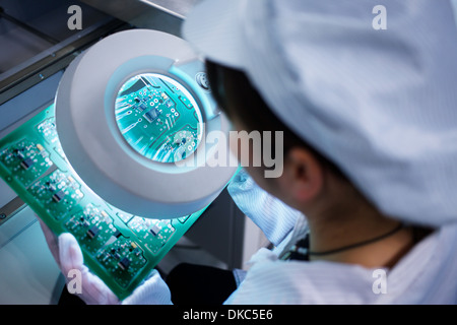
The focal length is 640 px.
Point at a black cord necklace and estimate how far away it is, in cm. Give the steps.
Location: (306, 253)
Edges: (284, 255), (403, 226)
Size in the image = sqrt((403 - 284)**2 + (255 - 226)**2) = 122 px
Actual size ~ 12.8 cm
Depth = focal length * actual size / size in the image = 640 * 12.8 / 122 = 67.1 cm
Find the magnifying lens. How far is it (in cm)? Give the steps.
Location: (142, 125)
Edges: (100, 42), (191, 212)
Size in the image = sqrt((191 - 100)**2 + (212 - 42)**2) = 193 px
Actual size ~ 20.4 cm
Depth = focal length * actual size / size in the image = 640 * 20.4 / 193 = 67.6 cm
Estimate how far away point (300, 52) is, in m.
0.490
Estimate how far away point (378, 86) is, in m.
0.493
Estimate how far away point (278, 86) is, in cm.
49.7
